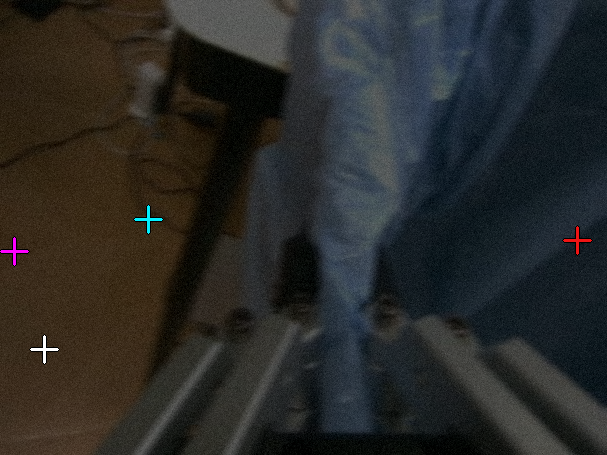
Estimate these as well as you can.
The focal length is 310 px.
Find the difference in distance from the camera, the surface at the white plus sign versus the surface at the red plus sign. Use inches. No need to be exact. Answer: 21
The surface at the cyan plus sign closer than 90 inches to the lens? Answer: Yes
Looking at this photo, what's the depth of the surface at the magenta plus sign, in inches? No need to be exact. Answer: 30
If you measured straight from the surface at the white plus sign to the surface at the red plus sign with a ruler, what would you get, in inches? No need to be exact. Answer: 37
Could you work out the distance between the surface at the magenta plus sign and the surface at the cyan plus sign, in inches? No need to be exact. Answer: 13
